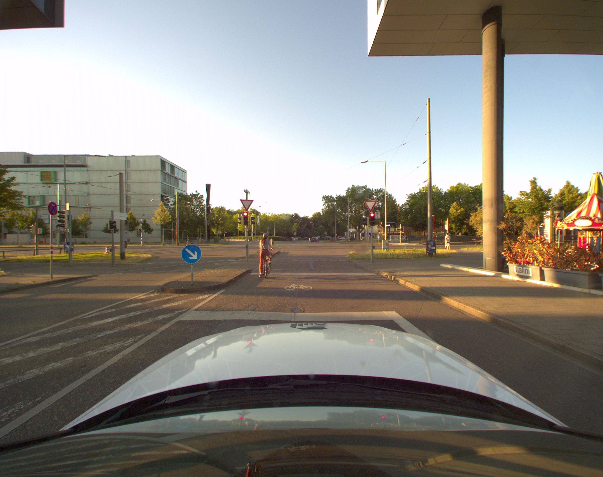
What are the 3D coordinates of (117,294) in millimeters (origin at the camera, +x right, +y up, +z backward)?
(-5540, -1653, -6643)

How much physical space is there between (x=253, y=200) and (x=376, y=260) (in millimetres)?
8936

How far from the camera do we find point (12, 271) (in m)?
12.2

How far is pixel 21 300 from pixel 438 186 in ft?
271

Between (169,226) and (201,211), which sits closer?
(169,226)

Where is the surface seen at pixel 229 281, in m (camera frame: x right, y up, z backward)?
(-2.62, -1.49, -7.70)

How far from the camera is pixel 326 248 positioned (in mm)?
28393

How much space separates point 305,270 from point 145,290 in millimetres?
6268

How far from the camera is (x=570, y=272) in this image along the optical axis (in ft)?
19.2

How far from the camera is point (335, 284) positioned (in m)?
7.62

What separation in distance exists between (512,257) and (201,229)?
8411 cm

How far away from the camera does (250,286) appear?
7266 mm

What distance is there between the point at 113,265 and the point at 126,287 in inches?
349

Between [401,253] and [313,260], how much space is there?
26.6ft

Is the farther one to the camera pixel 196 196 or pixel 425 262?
pixel 196 196

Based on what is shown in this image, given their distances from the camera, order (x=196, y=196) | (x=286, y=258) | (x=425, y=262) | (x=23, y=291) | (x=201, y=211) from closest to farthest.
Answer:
(x=23, y=291) → (x=425, y=262) → (x=286, y=258) → (x=201, y=211) → (x=196, y=196)

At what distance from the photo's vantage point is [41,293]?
24.0 feet

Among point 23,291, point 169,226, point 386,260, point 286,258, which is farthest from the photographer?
point 169,226

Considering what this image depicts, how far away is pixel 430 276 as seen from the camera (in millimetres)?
8303

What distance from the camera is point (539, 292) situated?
18.4ft

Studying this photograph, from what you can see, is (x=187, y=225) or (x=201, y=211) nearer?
(x=187, y=225)

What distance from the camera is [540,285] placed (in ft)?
21.2

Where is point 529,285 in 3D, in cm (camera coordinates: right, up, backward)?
(641, -136, -646)
